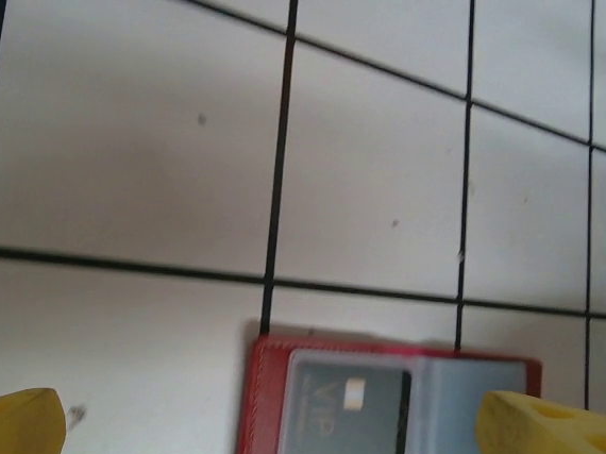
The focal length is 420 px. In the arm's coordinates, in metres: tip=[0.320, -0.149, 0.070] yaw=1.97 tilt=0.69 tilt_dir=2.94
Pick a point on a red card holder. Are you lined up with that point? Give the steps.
Red card holder: at (269, 358)
Spot straight below the gripper: (197, 369)
Gap right in the picture ≈ 0.026 m
Gap up in the picture ≈ 0.002 m
Picture right, in the arm's axes = (cos(yaw), sin(yaw)) = (cos(1.97), sin(1.97)) = (-0.389, 0.921)
Picture up, in the arm's axes = (-sin(yaw), cos(yaw)) = (-0.921, -0.389)
Move = gap right × picture right + gap up × picture up = 0.026 × (-0.389, 0.921) + 0.002 × (-0.921, -0.389) = (-0.012, 0.023) m
Goal = tip + move = (0.320, -0.149) + (-0.012, 0.023) = (0.308, -0.126) m
Distance to move = √((-0.012)² + 0.023²) = 0.026 m
Lined up (within 0.02 m)? 0.026 ≥ 0.02, so no
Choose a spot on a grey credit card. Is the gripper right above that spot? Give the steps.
Grey credit card: at (344, 425)
Spot straight below the gripper: (197, 369)
Gap right in the picture ≈ 0.059 m
Gap up in the picture ≈ -0.026 m
Picture right, in the arm's axes = (cos(yaw), sin(yaw)) = (cos(1.97), sin(1.97)) = (-0.389, 0.921)
Picture up, in the arm's axes = (-sin(yaw), cos(yaw)) = (-0.921, -0.389)
Move = gap right × picture right + gap up × picture up = 0.059 × (-0.389, 0.921) + (-0.026) × (-0.921, -0.389) = (0.001, 0.064) m
Goal = tip + move = (0.320, -0.149) + (0.001, 0.064) = (0.321, -0.085) m
Distance to move = √(0.001² + 0.064²) = 0.064 m
Lined up (within 0.02 m)? 0.064 ≥ 0.02, so no
